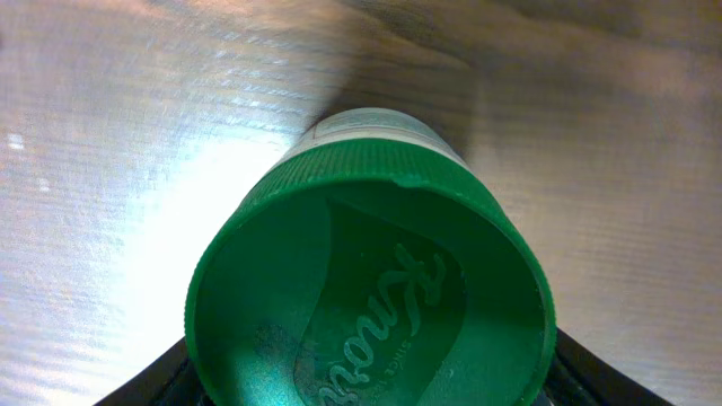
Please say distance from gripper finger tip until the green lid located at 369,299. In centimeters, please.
About 2.8 centimeters
